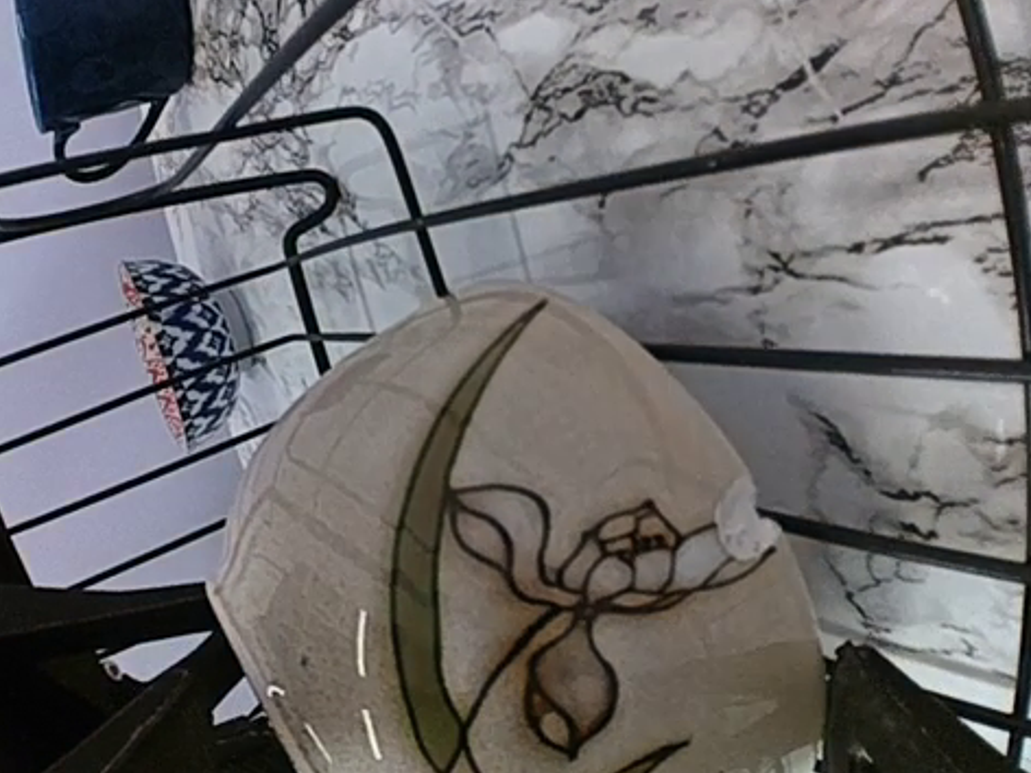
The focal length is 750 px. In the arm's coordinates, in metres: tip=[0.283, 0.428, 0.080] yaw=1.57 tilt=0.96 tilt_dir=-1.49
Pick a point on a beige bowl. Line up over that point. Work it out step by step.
Beige bowl: pixel (507, 597)
Going straight down, the gripper lands at: (804, 513)
Error right in the image ≈ -0.007 m
Error up in the image ≈ 0.016 m (measured parallel to the ground, though from here the point appears below the landing spot)
Image right, in the arm's axes = (cos(yaw), sin(yaw)) = (cos(1.57), sin(1.57)) = (0.001, 1.000)
Image up, in the arm's axes = (-sin(yaw), cos(yaw)) = (-1.000, 0.001)
Move = error right × image right + error up × image up = -0.007 × (0.001, 1.000) + 0.016 × (-1.000, 0.001) = (-0.016, -0.007) m
Goal = tip + move = (0.283, 0.428) + (-0.016, -0.007) = (0.267, 0.421) m
Distance to move = √((-0.016)² + (-0.007)²) = 0.017 m
Lined up before the move (within 0.02 m)? 0.017 < 0.02, so yes
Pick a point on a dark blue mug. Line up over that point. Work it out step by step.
Dark blue mug: pixel (105, 22)
Going straight down, the gripper lands at: (804, 513)
Error right in the image ≈ -0.345 m
Error up in the image ≈ 0.071 m
Image right, in the arm's axes = (cos(yaw), sin(yaw)) = (cos(1.57), sin(1.57)) = (0.001, 1.000)
Image up, in the arm's axes = (-sin(yaw), cos(yaw)) = (-1.000, 0.001)
Move = error right × image right + error up × image up = -0.345 × (0.001, 1.000) + 0.071 × (-1.000, 0.001) = (-0.071, -0.345) m
Goal = tip + move = (0.283, 0.428) + (-0.071, -0.345) = (0.212, 0.083) m
Distance to move = √((-0.071)² + (-0.345)²) = 0.352 m
Lined up before the move (within 0.02 m)? 0.352 ≥ 0.02, so no
